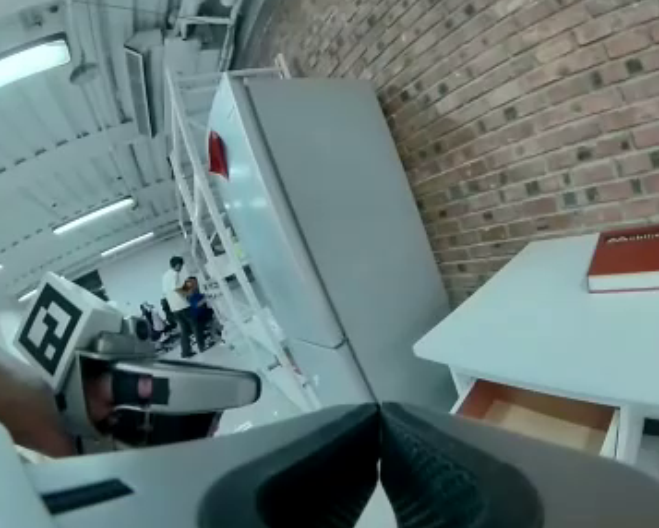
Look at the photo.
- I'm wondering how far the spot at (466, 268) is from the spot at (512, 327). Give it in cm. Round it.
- roughly 67 cm
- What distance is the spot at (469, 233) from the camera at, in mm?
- 948 mm.
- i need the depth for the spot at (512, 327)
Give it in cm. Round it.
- Around 40 cm.
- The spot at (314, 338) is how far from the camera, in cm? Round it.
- The camera is 90 cm from the spot at (314, 338).
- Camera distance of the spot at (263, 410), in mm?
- Roughly 2037 mm.
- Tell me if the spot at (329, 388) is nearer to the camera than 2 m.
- Yes.
